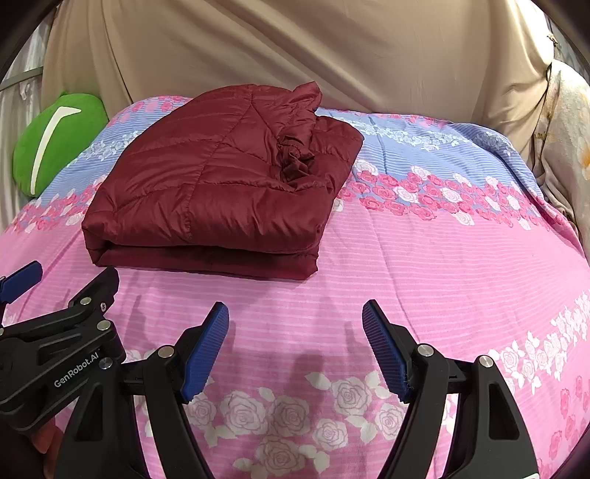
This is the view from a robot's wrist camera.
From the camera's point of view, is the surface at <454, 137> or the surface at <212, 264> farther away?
the surface at <454, 137>
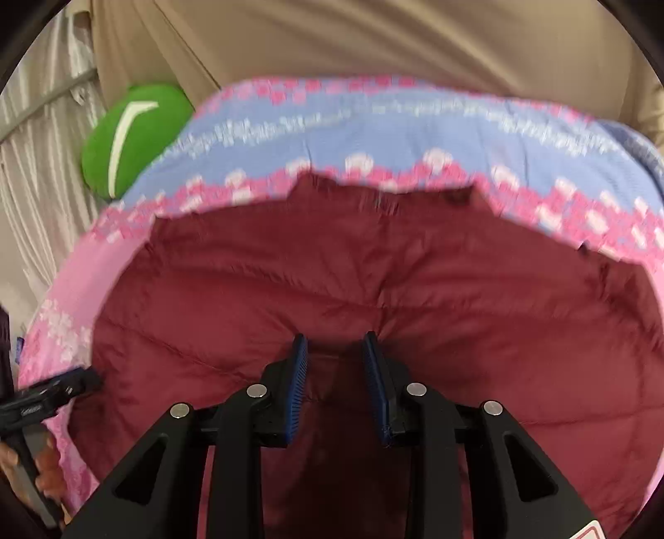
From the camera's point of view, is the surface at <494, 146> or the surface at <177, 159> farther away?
the surface at <177, 159>
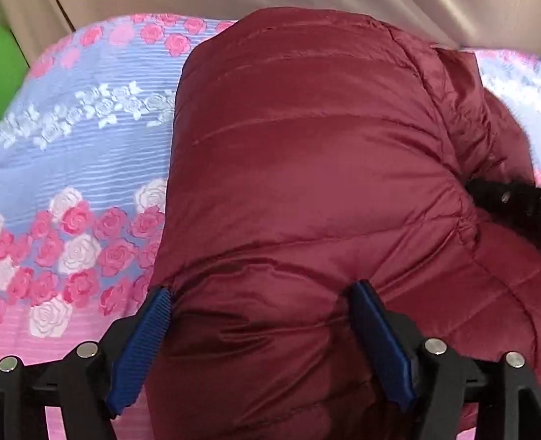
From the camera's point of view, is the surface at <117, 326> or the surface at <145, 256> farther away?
the surface at <145, 256>
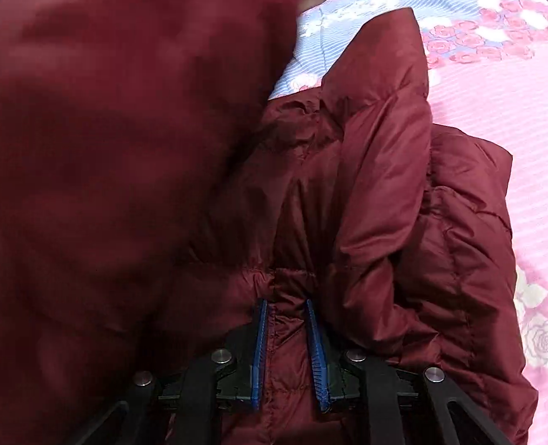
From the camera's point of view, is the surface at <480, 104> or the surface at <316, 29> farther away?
the surface at <316, 29>
